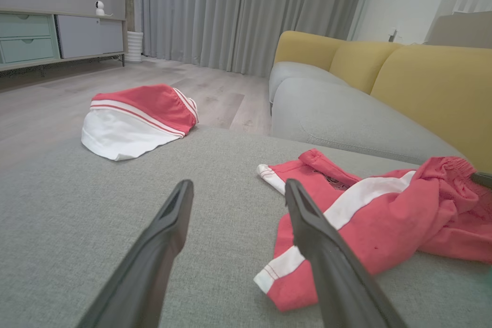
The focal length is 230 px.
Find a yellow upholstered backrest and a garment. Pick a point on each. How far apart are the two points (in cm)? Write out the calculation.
Yellow upholstered backrest: at (465, 90), depth ≈ 78.7 cm
Garment: at (142, 116), depth ≈ 38.4 cm
Offset across the image ≈ 99.5 cm
Depth offset = 78.7 − 38.4 = 40.3 cm
Total distance = √(offset across the image² + depth offset²) = √(99.5² + 40.3²) = 107.4 cm
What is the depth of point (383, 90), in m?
1.37
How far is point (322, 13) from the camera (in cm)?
312.1
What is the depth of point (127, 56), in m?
2.88
